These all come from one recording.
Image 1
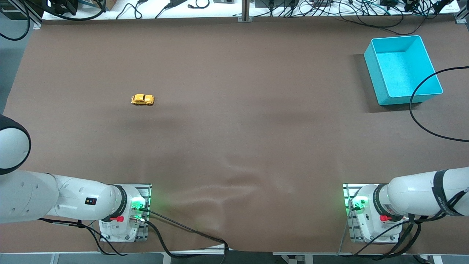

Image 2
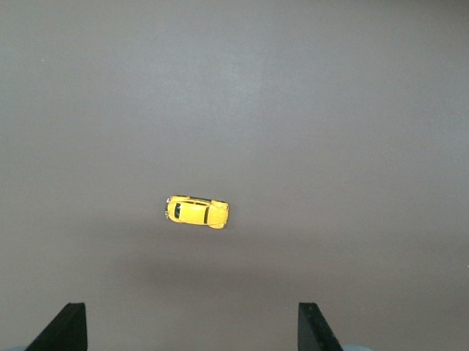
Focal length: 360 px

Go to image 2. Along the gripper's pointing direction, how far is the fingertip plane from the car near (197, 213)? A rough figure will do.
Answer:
44 cm.
